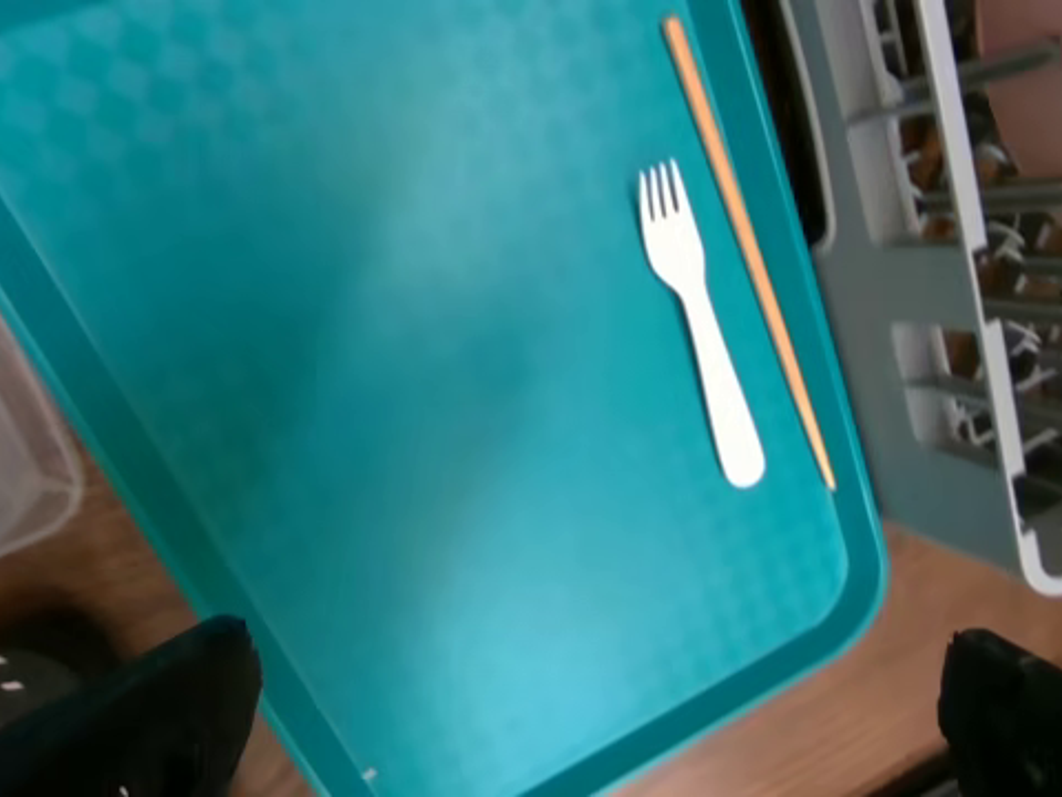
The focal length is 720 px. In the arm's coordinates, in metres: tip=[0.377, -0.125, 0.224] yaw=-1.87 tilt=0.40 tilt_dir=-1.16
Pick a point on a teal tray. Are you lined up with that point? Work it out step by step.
Teal tray: pixel (282, 198)
Spot straight below the gripper: (438, 375)
Offset right in the picture ≈ -0.058 m
Offset up in the picture ≈ 0.071 m
Picture right, in the arm's axes = (cos(yaw), sin(yaw)) = (cos(-1.87), sin(-1.87)) = (-0.295, -0.956)
Picture up, in the arm's axes = (-sin(yaw), cos(yaw)) = (0.956, -0.295)
Move = offset right × picture right + offset up × picture up = -0.058 × (-0.295, -0.956) + 0.071 × (0.956, -0.295) = (0.085, 0.035) m
Goal = tip + move = (0.377, -0.125) + (0.085, 0.035) = (0.462, -0.090) m
Distance to move = √(0.085² + 0.035²) = 0.092 m
Lined up (within 0.02 m)? 0.092 ≥ 0.02, so no
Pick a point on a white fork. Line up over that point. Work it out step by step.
White fork: pixel (667, 213)
Spot straight below the gripper: (438, 375)
Offset right in the picture ≈ 0.100 m
Offset up in the picture ≈ 0.070 m
Picture right, in the arm's axes = (cos(yaw), sin(yaw)) = (cos(-1.87), sin(-1.87)) = (-0.295, -0.956)
Picture up, in the arm's axes = (-sin(yaw), cos(yaw)) = (0.956, -0.295)
Move = offset right × picture right + offset up × picture up = 0.100 × (-0.295, -0.956) + 0.070 × (0.956, -0.295) = (0.037, -0.116) m
Goal = tip + move = (0.377, -0.125) + (0.037, -0.116) = (0.414, -0.241) m
Distance to move = √(0.037² + (-0.116)²) = 0.122 m
Lined up before moving (within 0.02 m)? 0.122 ≥ 0.02, so no
